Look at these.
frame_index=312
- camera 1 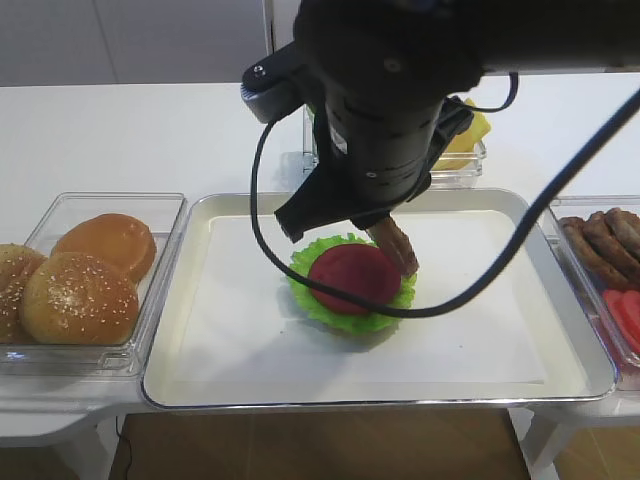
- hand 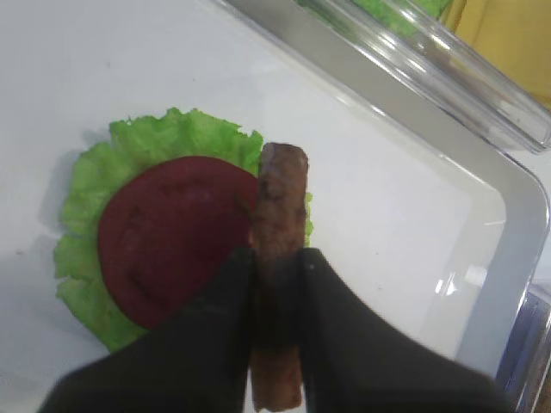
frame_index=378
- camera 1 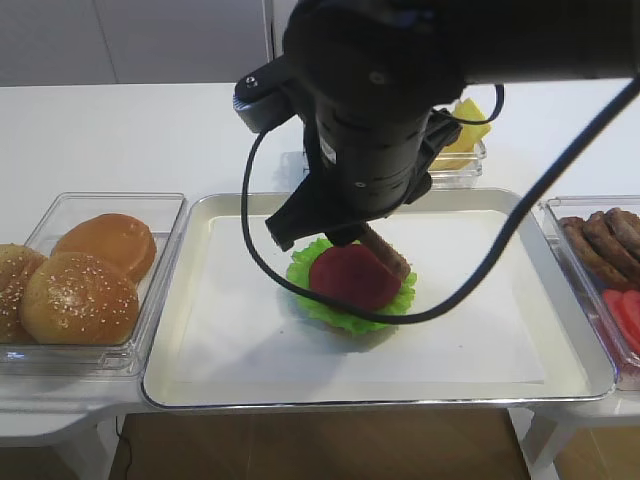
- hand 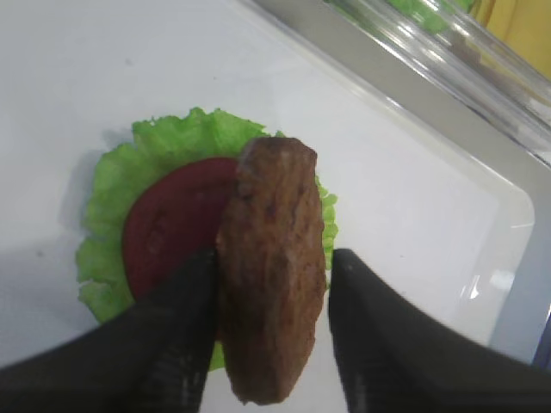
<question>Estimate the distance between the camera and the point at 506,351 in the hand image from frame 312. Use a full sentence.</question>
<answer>The distance between the camera and the point at 506,351 in the hand image from frame 312 comes out to 24.9 cm.</answer>
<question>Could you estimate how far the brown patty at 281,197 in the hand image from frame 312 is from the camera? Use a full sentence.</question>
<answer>Looking through the camera, the brown patty at 281,197 in the hand image from frame 312 is about 11.7 cm away.</answer>
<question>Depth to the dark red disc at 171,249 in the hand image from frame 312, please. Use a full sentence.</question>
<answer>The dark red disc at 171,249 in the hand image from frame 312 appears at a camera distance of 18.6 cm.</answer>
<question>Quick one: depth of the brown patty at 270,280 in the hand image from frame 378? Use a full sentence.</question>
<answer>The range from the camera to the brown patty at 270,280 in the hand image from frame 378 is 11.1 cm.</answer>
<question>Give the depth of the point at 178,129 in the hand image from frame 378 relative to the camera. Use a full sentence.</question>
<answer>The distance between the camera and the point at 178,129 in the hand image from frame 378 comes out to 18.6 cm.</answer>
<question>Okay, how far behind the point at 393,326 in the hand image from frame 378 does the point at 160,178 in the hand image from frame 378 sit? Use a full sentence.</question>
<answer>From the camera, the point at 160,178 in the hand image from frame 378 is more distant than the point at 393,326 in the hand image from frame 378 by 10.4 cm.</answer>
